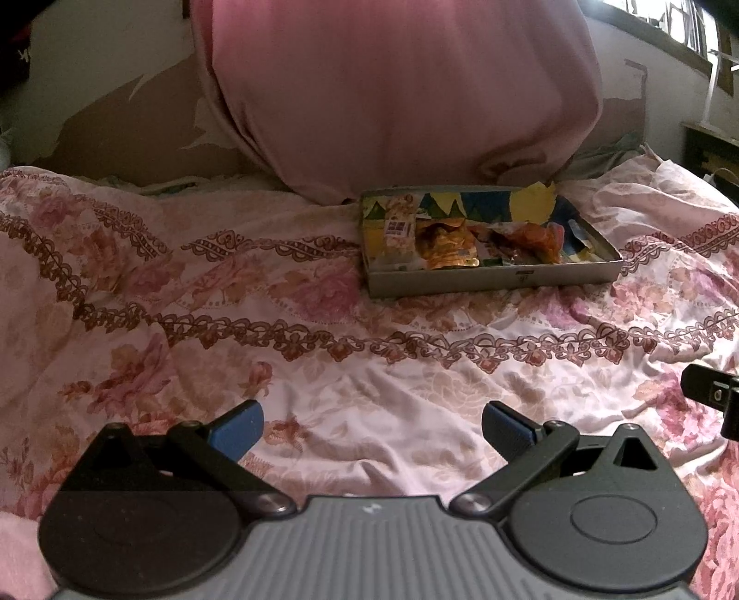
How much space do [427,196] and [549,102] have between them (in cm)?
37.1

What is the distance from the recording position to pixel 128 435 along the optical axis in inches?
3.00

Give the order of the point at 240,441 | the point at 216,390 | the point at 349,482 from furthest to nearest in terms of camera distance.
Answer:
the point at 216,390, the point at 349,482, the point at 240,441

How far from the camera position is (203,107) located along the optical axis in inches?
26.43

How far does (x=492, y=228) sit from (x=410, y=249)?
175mm

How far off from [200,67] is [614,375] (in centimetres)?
83.2

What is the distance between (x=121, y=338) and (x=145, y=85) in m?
0.773

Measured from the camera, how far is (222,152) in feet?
2.451

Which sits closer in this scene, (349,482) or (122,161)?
(349,482)

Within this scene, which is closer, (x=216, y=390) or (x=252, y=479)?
(x=252, y=479)

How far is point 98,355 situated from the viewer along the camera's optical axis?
314 millimetres

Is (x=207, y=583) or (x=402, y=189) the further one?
(x=402, y=189)

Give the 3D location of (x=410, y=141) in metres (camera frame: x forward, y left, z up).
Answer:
(0.679, -0.080, 0.392)

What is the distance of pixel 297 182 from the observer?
2.027 ft

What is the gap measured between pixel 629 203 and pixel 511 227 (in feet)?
0.930

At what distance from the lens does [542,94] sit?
541mm

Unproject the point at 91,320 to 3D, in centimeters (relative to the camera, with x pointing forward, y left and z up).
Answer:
(37.1, 40.8, 0.0)

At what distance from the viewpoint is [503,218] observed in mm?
547

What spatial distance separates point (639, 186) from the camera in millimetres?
464

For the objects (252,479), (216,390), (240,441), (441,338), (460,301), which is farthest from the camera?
(460,301)

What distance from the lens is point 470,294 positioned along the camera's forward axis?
390 mm

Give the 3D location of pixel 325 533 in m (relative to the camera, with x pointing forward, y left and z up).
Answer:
(0.052, 0.008, -0.038)

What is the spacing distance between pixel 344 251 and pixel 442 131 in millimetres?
414
